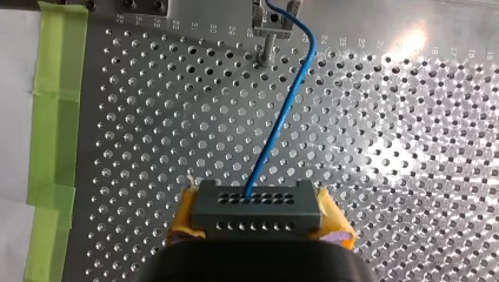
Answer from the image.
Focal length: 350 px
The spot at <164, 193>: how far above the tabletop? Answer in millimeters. 0
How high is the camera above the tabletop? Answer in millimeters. 386
